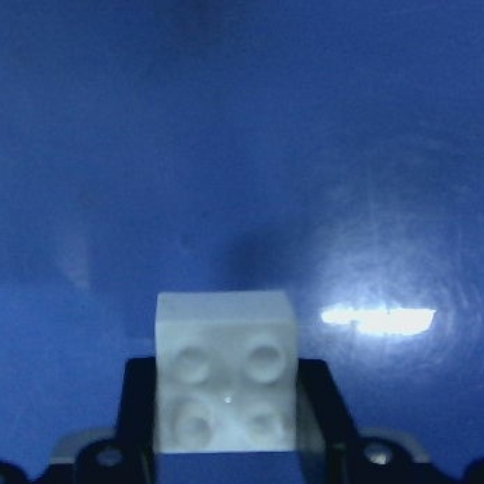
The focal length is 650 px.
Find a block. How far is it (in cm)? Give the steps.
Pixel: (226, 345)
Opposite edges: (157, 372), (295, 372)
Span in the image = 295 - 157 = 138 px
Actual span: about 3.0 cm
Distance from the camera = focal length * actual span / span in the image = 650 * 3.0 / 138 = 14.1 cm
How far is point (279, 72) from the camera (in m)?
0.18
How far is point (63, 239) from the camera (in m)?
0.18
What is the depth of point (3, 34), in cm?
17.7
